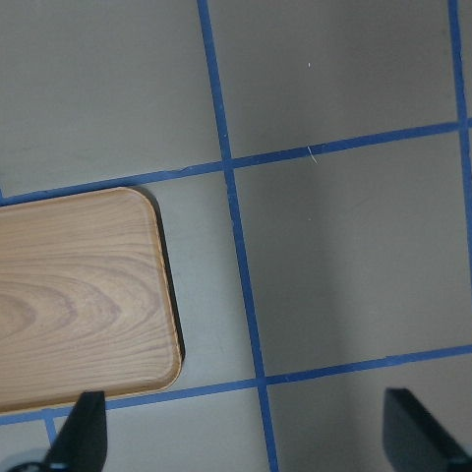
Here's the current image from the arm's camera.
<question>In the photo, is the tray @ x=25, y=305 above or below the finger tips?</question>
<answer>above</answer>
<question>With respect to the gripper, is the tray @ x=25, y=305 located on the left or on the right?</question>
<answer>left</answer>
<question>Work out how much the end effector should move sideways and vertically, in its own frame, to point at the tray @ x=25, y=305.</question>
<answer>left: 0.207 m, then down: 0.050 m</answer>
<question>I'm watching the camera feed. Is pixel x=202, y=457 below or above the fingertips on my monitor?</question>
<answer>below</answer>
